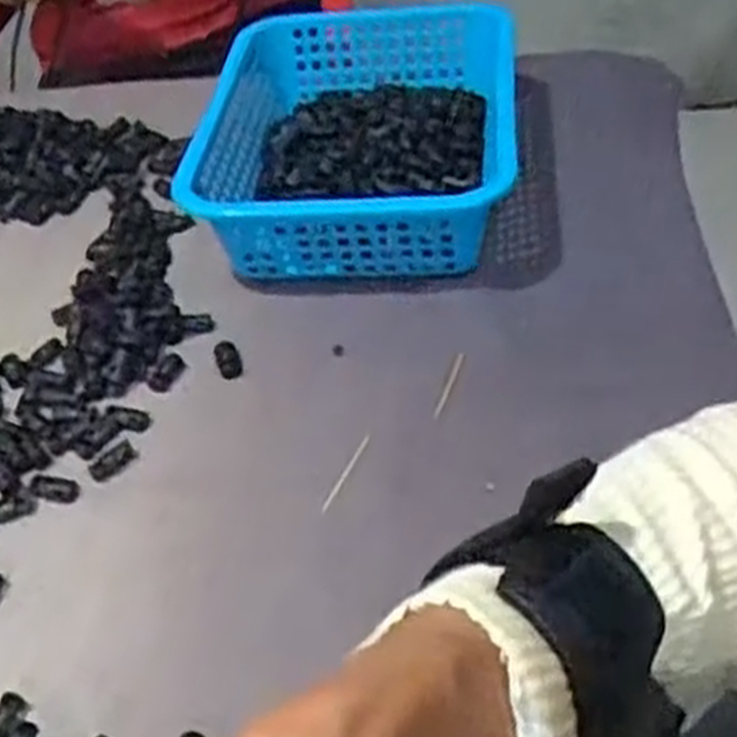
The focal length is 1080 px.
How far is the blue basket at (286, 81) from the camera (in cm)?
80.0
